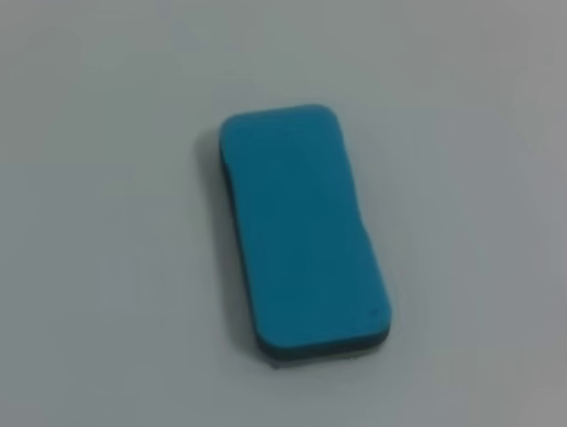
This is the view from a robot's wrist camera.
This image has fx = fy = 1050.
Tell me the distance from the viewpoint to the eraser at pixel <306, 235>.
37.4 centimeters
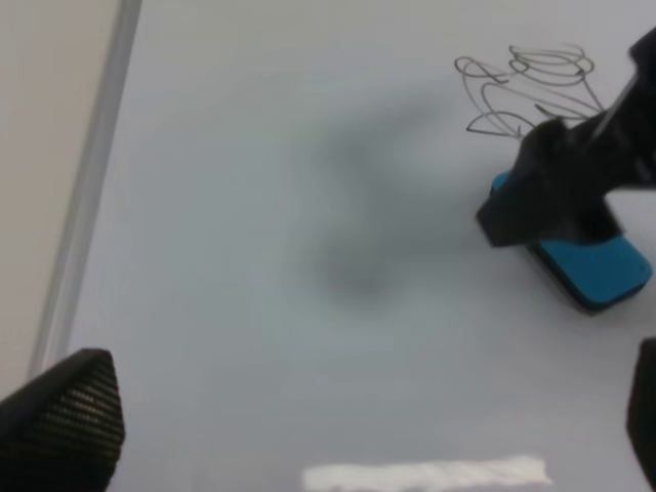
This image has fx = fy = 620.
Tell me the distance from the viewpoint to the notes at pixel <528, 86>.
47.5 centimeters
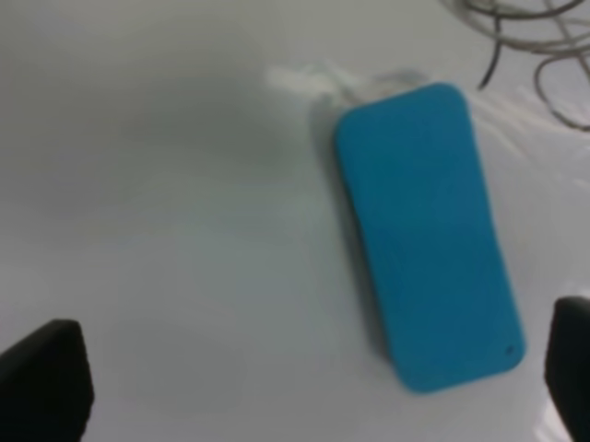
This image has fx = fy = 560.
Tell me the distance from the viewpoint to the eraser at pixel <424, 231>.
18.2 centimeters
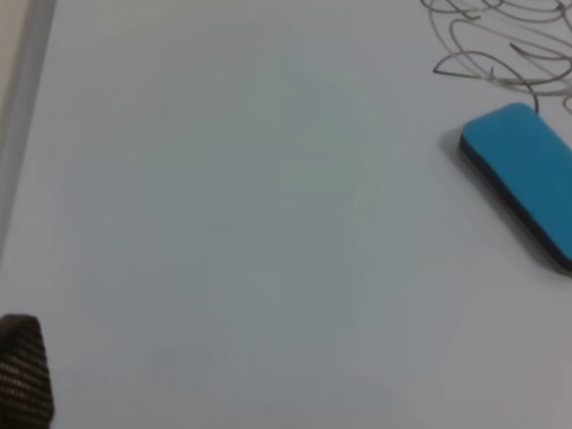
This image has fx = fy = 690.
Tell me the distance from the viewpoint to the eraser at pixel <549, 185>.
38.5 centimeters
